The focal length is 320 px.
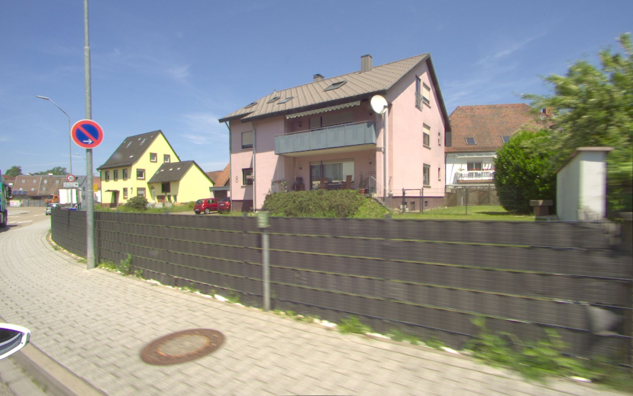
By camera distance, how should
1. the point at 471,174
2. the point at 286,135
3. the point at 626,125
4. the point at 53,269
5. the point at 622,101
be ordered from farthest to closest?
1. the point at 471,174
2. the point at 286,135
3. the point at 53,269
4. the point at 626,125
5. the point at 622,101

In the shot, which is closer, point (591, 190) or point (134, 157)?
point (591, 190)

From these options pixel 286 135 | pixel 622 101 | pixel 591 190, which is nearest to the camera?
pixel 591 190

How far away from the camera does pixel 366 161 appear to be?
64.4 feet

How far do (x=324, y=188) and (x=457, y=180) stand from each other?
2453 cm

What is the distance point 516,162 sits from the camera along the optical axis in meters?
14.0

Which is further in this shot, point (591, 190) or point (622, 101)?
point (622, 101)

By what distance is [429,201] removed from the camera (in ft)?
81.6

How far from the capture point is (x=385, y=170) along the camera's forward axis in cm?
1756

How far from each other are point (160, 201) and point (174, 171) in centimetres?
531

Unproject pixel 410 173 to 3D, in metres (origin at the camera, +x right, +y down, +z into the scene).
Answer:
(6.20, -1.96, 21.30)

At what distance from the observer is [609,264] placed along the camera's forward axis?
7.78 ft

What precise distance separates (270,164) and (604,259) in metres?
21.2

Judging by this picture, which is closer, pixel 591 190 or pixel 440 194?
pixel 591 190

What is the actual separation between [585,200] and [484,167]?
3768cm

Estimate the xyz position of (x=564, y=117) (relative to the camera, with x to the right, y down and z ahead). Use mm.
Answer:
(6251, -2103, 8164)

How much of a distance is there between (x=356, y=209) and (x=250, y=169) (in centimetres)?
1270

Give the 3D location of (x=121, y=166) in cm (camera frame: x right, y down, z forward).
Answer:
(-3081, -575, 5093)

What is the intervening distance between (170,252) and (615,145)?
7969 mm

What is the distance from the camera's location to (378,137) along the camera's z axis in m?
17.6

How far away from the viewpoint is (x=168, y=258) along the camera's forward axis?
5.50m

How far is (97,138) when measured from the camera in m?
7.01

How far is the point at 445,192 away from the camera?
3339cm
